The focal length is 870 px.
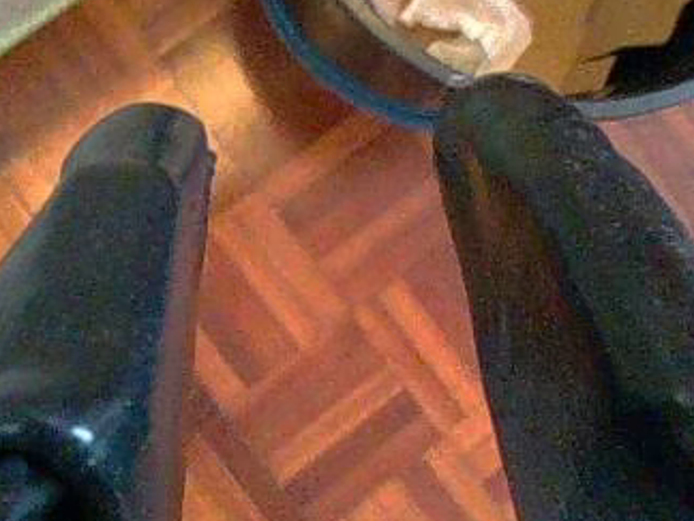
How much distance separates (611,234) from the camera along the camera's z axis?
0.067 m

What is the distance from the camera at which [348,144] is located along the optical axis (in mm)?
660

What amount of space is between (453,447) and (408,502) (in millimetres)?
55

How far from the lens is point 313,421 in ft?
2.213

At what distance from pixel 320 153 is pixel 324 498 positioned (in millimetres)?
263

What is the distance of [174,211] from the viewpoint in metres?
0.072

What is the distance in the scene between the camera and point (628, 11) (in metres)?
0.520

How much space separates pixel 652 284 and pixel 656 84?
1.326ft

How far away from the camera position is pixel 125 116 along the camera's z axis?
8.8 centimetres

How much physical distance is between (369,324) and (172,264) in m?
0.612

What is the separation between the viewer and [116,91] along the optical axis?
2.053 ft

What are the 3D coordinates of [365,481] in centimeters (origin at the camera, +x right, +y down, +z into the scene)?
(1.3, 16.8, 68.2)

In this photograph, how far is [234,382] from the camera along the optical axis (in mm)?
667

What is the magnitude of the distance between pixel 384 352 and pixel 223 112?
8.73 inches

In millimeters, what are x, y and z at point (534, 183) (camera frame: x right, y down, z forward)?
(16, -7, 74)

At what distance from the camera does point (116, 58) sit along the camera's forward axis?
62.3cm

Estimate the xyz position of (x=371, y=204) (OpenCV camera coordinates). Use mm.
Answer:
(18, -43, 671)

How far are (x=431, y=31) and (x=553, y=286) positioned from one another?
1.529 ft
